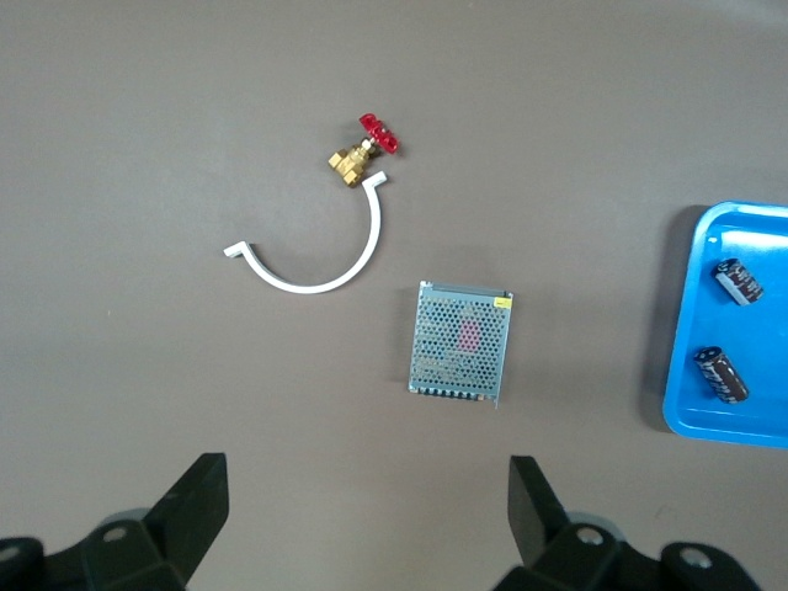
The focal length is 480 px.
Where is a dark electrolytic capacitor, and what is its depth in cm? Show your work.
Position in the image: (718, 369)
Opposite edges: (704, 349), (738, 401)
Size in the image = √((738 - 704)² + (401 - 349)²) = 62 px
Physical size ≈ 6.7 cm
Distance from the camera = focal length · physical size / size in the image = 480 · 6.7 / 62 = 51.9 cm
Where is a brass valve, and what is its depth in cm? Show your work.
Position in the image: (349, 163)
Opposite edges: (336, 170), (384, 128)
Size in the image = √((384 - 336)² + (170 - 128)²) = 64 px
Physical size ≈ 6.9 cm
Distance from the camera = focal length · physical size / size in the image = 480 · 6.9 / 64 = 51.8 cm
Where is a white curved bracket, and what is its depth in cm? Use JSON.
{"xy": [241, 249], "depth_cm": 52.8}
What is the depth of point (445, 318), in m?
0.52
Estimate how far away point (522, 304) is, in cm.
55.0
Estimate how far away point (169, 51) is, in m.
0.53
